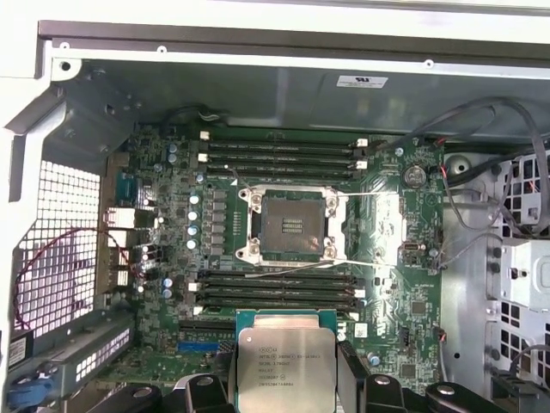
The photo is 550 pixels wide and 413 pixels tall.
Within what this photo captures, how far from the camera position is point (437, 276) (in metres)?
0.320

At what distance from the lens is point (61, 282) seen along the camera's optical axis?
234 mm

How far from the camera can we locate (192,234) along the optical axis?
0.308m

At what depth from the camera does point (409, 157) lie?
0.323 m

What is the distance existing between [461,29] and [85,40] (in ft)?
1.158

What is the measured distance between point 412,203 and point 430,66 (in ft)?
0.556

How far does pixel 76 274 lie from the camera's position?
0.253 metres

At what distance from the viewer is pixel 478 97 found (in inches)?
8.80

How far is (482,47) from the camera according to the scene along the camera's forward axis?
0.175 meters

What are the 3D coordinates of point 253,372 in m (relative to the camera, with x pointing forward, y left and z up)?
(0.142, 0.009, -0.068)

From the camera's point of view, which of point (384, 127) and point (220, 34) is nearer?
point (220, 34)

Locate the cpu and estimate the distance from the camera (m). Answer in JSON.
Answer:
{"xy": [285, 366], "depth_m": 0.142}

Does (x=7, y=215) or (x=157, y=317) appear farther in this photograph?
(x=157, y=317)

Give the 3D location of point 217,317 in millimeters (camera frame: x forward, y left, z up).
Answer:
(313, 53, -98)

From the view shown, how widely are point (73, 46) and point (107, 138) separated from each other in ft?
0.270

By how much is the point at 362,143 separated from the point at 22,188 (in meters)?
0.252

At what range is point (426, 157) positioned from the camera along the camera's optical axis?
323 millimetres

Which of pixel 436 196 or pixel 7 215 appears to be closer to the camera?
pixel 7 215

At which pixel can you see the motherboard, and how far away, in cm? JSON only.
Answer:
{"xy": [164, 249], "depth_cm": 31.6}
